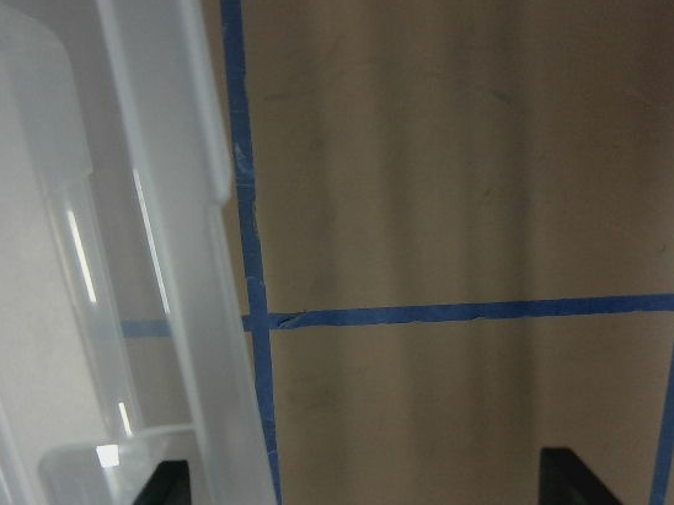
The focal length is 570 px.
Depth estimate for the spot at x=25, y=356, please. 31.0 cm
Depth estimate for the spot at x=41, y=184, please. 28.6 cm
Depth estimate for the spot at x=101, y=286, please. 30.3 cm
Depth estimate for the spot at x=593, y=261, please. 30.9 cm
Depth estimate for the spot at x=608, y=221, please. 30.3 cm
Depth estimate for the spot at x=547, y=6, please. 27.2 cm
